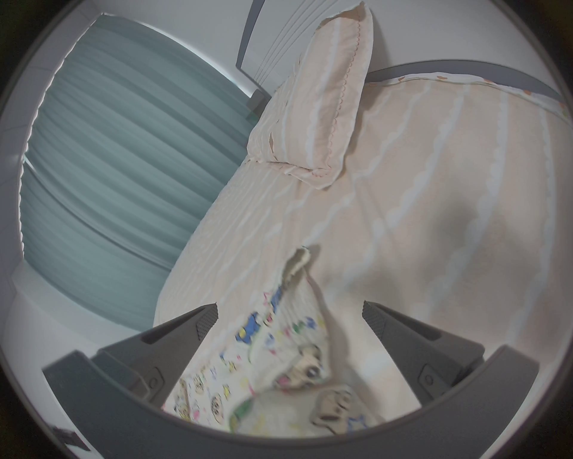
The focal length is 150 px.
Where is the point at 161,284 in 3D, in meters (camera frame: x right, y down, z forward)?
(-1.429, 0.618, 1.405)

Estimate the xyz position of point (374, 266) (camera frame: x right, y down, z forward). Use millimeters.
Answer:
(83, 34, 131)

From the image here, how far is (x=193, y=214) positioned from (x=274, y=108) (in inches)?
45.30

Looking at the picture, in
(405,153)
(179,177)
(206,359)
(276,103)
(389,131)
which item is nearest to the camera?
(405,153)

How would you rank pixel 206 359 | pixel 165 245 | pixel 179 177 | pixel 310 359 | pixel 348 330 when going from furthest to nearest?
pixel 165 245 → pixel 179 177 → pixel 206 359 → pixel 348 330 → pixel 310 359

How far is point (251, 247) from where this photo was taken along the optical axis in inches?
11.88

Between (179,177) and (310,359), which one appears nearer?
(310,359)

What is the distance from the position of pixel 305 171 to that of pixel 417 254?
9.29 inches

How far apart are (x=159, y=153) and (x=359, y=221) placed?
4.765 ft

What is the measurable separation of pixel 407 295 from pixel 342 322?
61 millimetres

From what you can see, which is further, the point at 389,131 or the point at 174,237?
the point at 174,237

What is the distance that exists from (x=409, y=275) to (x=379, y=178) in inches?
4.88

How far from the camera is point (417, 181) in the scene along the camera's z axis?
0.438 ft

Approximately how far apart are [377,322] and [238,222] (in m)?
0.40

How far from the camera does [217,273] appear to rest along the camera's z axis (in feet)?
1.19

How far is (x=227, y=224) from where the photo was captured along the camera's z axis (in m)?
0.49

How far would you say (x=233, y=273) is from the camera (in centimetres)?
30.4

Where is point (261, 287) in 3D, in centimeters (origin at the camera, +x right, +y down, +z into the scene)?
(-3.7, 8.6, 22.1)

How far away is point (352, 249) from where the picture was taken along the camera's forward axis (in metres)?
0.16

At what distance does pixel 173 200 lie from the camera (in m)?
1.14

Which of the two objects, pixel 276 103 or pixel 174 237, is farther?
pixel 174 237

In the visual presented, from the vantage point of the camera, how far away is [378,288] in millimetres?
118

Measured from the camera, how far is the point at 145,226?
110.3 cm
